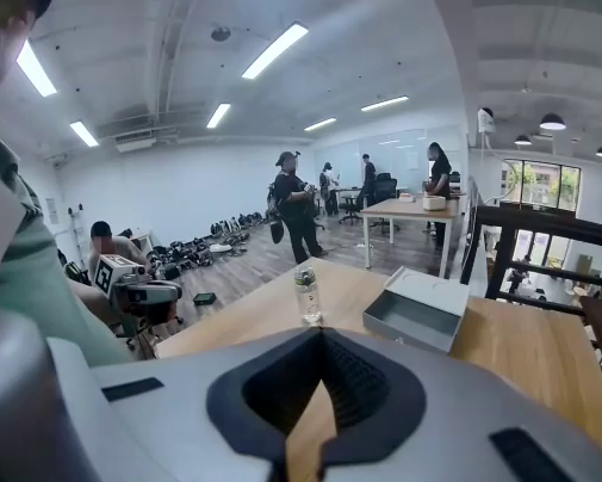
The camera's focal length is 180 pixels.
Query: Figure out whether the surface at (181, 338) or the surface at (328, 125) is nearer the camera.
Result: surface at (181, 338)
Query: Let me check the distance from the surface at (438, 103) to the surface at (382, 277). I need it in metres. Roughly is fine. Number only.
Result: 5.5
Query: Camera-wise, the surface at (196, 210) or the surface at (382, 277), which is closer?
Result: surface at (382, 277)
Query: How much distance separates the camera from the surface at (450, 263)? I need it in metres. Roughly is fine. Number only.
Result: 1.8
